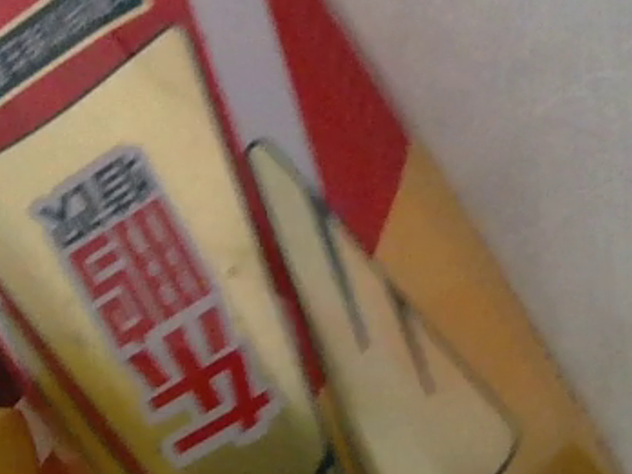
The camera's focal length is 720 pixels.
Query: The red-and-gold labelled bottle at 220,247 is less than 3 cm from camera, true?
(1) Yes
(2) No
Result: 2
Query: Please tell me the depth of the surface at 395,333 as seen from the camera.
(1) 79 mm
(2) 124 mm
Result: 1
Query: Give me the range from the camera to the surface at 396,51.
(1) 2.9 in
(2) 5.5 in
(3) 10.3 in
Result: 2
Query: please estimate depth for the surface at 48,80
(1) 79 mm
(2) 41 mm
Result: 1
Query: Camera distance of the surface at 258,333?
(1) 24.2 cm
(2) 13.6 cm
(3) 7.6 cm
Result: 3
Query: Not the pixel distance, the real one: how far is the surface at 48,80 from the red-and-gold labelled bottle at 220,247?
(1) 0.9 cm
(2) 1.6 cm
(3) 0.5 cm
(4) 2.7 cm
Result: 4
